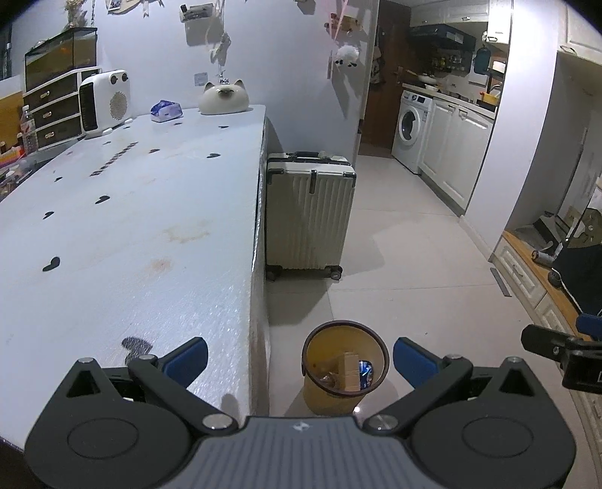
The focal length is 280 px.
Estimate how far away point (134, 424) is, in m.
0.052
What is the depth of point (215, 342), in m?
0.191
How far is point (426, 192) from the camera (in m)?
2.279
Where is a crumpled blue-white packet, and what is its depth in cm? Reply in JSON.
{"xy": [166, 111], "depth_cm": 75.4}
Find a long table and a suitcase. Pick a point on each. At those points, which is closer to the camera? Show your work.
Long table: at (132, 211), depth ≈ 32.5 cm
Suitcase: at (310, 214), depth ≈ 110.5 cm
Comparison: 32.5 < 110.5
Closer: long table
